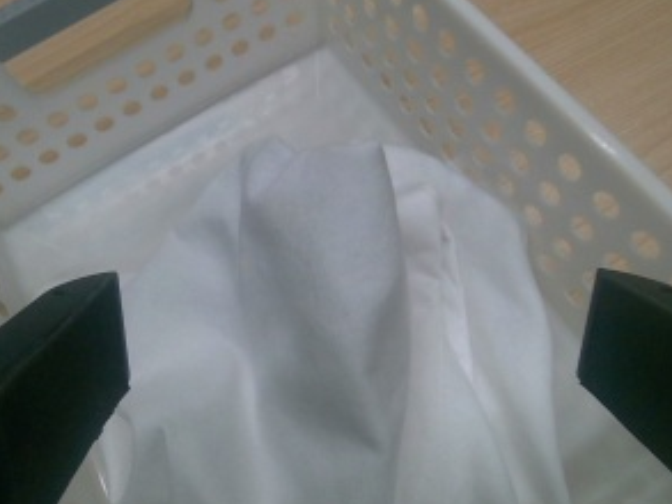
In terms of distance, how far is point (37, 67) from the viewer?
0.20 metres

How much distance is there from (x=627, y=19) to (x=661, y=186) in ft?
0.56

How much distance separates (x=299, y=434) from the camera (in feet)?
0.47

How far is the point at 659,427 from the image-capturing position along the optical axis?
8.0 cm

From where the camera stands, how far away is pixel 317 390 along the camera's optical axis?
138 mm

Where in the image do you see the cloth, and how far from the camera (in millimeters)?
(352, 331), 132 millimeters

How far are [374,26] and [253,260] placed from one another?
0.12m

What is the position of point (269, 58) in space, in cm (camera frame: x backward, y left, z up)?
(-25.1, 3.4, 9.8)

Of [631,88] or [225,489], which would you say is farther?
[631,88]

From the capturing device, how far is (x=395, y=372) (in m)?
0.14

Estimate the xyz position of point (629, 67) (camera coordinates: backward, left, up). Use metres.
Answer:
(-0.250, -0.140, 0.089)

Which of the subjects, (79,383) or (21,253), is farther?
(21,253)

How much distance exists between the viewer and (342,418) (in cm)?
13.4

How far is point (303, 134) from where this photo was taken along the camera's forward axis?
246 mm

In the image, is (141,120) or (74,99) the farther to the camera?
(141,120)

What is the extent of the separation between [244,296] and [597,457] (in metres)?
0.14

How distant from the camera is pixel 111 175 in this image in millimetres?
242

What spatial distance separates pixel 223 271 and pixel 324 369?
59mm
